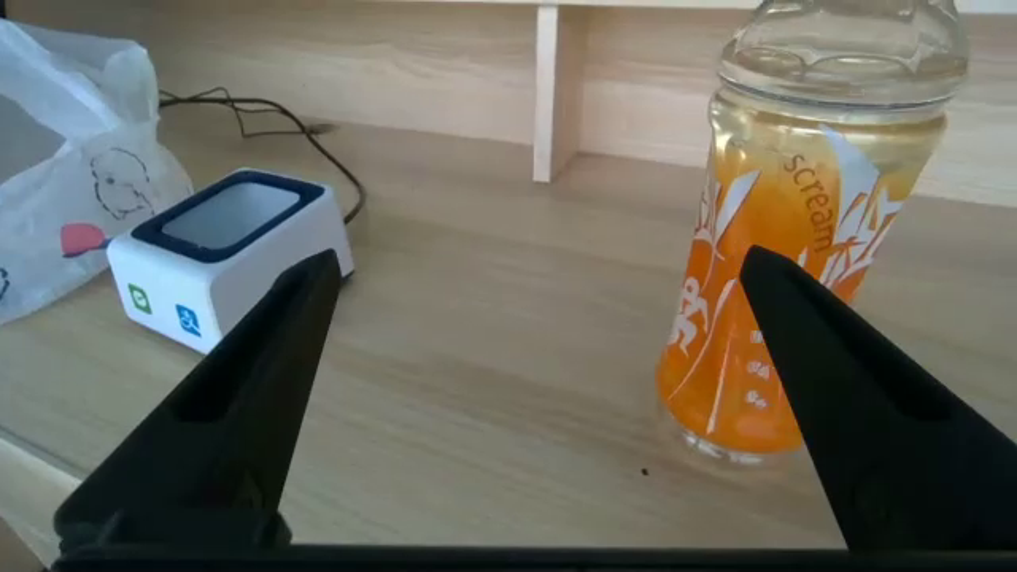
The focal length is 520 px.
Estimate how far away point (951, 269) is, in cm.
37.6
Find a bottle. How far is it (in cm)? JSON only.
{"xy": [842, 70], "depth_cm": 14.3}
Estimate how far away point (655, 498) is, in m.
0.226
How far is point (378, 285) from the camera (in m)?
0.368
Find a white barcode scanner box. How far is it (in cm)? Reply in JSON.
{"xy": [199, 261], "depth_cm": 28.6}
